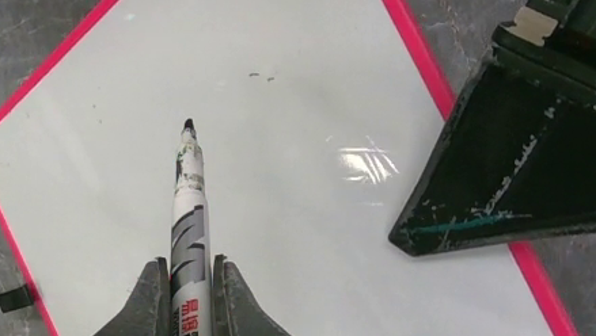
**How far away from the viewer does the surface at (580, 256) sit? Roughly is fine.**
48cm or so.

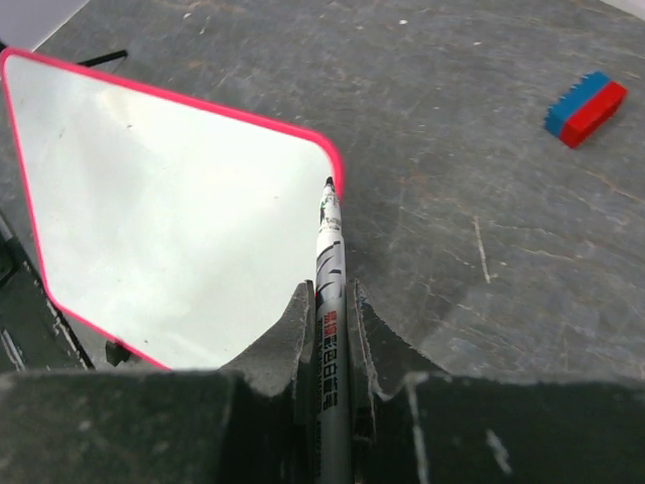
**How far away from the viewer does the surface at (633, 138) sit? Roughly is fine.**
42cm or so.

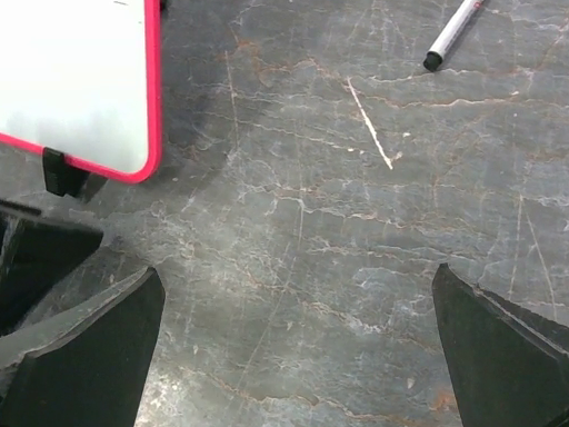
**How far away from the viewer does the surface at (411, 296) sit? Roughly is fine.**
26cm or so.

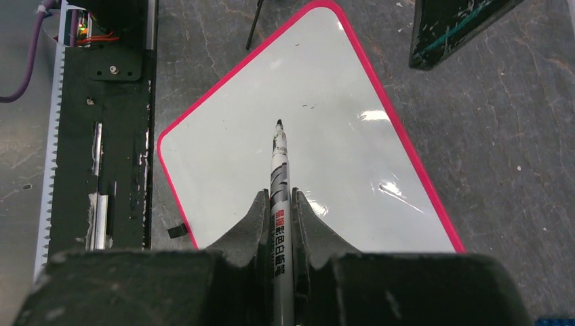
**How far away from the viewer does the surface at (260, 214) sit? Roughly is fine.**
11cm or so.

